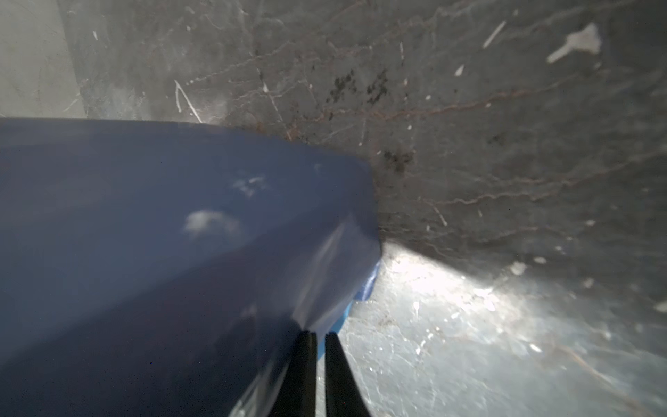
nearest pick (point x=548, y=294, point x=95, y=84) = point x=548, y=294
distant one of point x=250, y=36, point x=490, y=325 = point x=250, y=36
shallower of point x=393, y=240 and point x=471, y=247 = point x=471, y=247
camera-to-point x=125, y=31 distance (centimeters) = 24
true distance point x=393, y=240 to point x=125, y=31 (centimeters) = 32
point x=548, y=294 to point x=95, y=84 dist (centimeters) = 52
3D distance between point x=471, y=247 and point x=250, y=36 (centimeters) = 16
